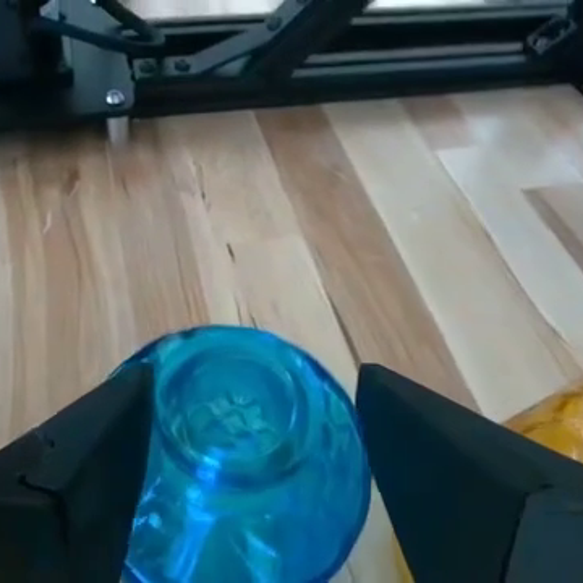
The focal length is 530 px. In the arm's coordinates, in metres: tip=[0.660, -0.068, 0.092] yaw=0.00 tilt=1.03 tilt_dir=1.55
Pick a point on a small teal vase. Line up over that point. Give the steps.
Small teal vase: pixel (253, 507)
Going straight down, the gripper lands at: (263, 387)
Gap right in the image: about -0.003 m
Gap up in the image: about -0.025 m
Image right, in the arm's axes = (cos(yaw), sin(yaw)) = (cos(0.00), sin(0.00)) = (1.000, 0.000)
Image up, in the arm's axes = (-sin(yaw), cos(yaw)) = (0.000, 1.000)
Move = gap right * image right + gap up * image up = -0.003 * (1.000, 0.000) + (-0.025) * (0.000, 1.000) = (-0.003, -0.025) m
Goal = tip + move = (0.660, -0.068) + (-0.003, -0.025) = (0.657, -0.093) m
Distance to move = sqrt((-0.003)^2 + (-0.025)^2) = 0.025 m
Lined up already (within 0.02 m)? 0.025 >= 0.02, so no
